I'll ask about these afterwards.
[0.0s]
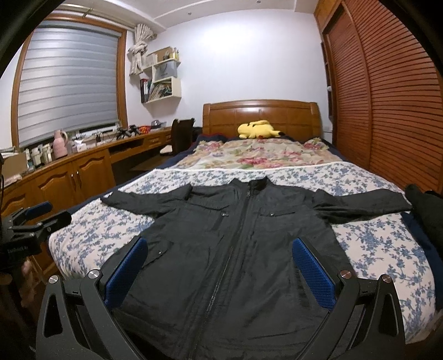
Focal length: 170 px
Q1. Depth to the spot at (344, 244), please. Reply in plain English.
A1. In camera coordinates, the spot at (344, 244) has a depth of 26.6 cm.

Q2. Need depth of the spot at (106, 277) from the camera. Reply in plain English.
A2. Along the camera's viewing axis, the spot at (106, 277) is 6.2 cm out.

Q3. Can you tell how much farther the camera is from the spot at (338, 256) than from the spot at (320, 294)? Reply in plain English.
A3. The spot at (338, 256) is more remote from the camera than the spot at (320, 294) by 16.5 cm.

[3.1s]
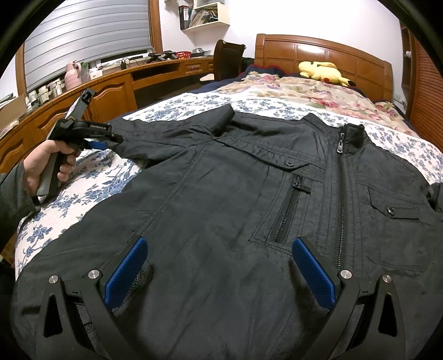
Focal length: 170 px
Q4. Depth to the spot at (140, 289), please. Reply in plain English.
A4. Measured from the camera, the spot at (140, 289) is 9.7 cm away.

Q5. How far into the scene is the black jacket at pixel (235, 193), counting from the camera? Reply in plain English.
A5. The range from the camera to the black jacket at pixel (235, 193) is 17.9 cm.

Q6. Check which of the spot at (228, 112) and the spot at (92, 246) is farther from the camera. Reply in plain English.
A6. Of the spot at (228, 112) and the spot at (92, 246), the one farther from the camera is the spot at (228, 112).

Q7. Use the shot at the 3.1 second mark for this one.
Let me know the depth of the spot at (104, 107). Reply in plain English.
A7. The distance between the lens and the spot at (104, 107) is 79.4 cm.

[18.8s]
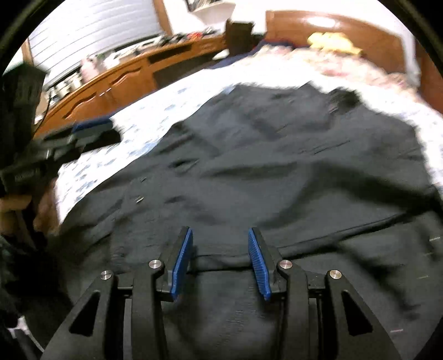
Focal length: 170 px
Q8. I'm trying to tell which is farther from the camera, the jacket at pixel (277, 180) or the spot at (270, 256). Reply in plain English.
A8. In terms of distance to the camera, between the jacket at pixel (277, 180) and the spot at (270, 256) the larger belongs to the jacket at pixel (277, 180).

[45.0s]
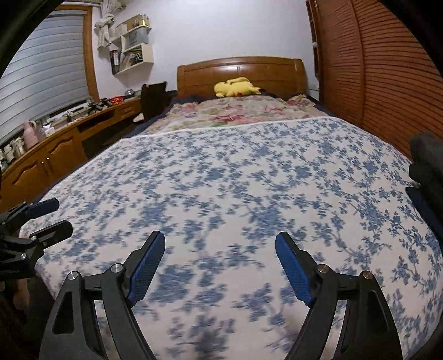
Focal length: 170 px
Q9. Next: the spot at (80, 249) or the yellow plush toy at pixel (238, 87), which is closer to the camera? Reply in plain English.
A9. Weighing the spot at (80, 249) against the yellow plush toy at pixel (238, 87) for camera distance, the nearer is the spot at (80, 249).

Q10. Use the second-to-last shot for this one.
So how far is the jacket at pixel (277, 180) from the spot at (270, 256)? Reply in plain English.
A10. The vector from the jacket at pixel (277, 180) to the spot at (270, 256) has a length of 8.4 cm.

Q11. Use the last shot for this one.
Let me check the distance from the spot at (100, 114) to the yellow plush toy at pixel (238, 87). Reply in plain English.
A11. The distance of the spot at (100, 114) from the yellow plush toy at pixel (238, 87) is about 130.1 cm.

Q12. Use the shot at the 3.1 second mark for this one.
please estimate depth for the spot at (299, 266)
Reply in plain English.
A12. The spot at (299, 266) has a depth from the camera of 9.3 cm.

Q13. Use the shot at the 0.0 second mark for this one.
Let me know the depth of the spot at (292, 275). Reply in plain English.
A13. The distance from the camera to the spot at (292, 275) comes out to 21.3 cm.

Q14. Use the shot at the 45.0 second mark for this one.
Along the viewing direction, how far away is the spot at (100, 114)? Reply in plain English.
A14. The camera is separated from the spot at (100, 114) by 117.0 cm.

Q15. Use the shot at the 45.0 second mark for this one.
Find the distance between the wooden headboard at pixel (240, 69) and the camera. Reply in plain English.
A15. The wooden headboard at pixel (240, 69) is at a depth of 145.6 cm.

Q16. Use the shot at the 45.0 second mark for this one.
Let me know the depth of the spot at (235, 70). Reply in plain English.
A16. The range from the camera to the spot at (235, 70) is 146.9 cm.

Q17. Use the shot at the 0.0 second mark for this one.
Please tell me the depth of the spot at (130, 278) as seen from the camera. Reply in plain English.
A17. The range from the camera to the spot at (130, 278) is 7.8 cm.

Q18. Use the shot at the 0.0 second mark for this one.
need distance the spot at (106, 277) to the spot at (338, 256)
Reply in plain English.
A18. The segment joining the spot at (106, 277) and the spot at (338, 256) has a length of 32.7 cm.

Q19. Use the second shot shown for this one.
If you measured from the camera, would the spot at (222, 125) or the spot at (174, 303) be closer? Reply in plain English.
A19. Of the spot at (222, 125) and the spot at (174, 303), nearest the camera position is the spot at (174, 303).

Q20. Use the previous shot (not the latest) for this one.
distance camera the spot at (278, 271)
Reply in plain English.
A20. Along the camera's viewing axis, the spot at (278, 271) is 7.2 cm out.

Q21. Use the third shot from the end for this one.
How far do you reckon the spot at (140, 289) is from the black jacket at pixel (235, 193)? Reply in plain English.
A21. The direct distance between the spot at (140, 289) and the black jacket at pixel (235, 193) works out to 12.9 cm.

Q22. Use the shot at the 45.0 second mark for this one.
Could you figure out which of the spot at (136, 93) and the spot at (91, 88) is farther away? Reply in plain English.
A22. Of the spot at (136, 93) and the spot at (91, 88), the one sitting further away is the spot at (136, 93).

